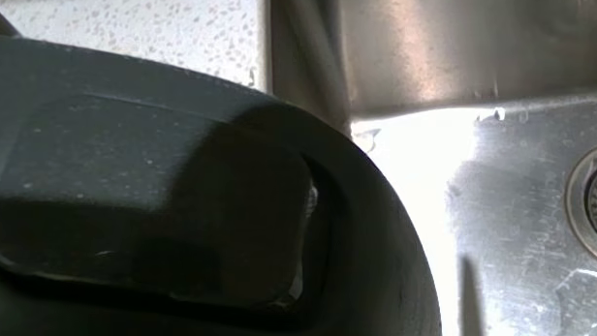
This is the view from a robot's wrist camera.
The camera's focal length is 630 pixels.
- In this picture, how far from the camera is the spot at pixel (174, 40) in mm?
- ~356 mm
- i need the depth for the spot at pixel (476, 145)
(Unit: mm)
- ~520 mm
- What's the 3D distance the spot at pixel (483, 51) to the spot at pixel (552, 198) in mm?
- ~137 mm
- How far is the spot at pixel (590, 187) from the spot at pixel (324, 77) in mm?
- ~237 mm
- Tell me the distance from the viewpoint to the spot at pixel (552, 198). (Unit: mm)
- ~492 mm
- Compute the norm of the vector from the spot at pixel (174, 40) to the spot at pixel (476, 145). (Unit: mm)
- ~276 mm
